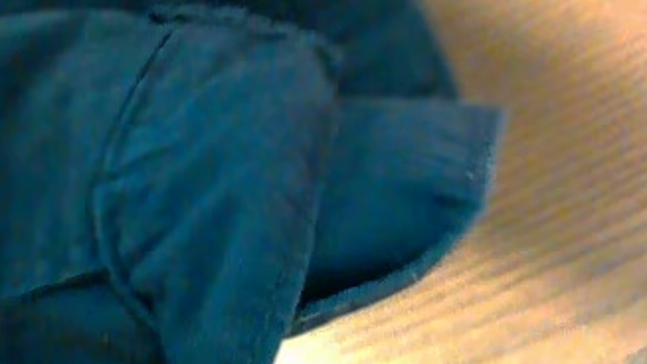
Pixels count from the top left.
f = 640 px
Query: In this picture, how far from the camera is the spot at (448,287)? [centimeters] Just the number.
Result: 25.4
Query: Pick the nearer of the spot at (642,147) and the spot at (18,2).
Result: spot at (18,2)
Query: Can you tell how far the spot at (493,8) is from the camera? [centimeters] Just the number.
Result: 27.6
Query: Tell me the distance from the camera to the spot at (638,323). [centimeters] Just the number.
Result: 26.8
Query: What is the true 3D distance from the spot at (448,287) to the spot at (497,194)? [centimeters] Just the number.
Result: 4.1
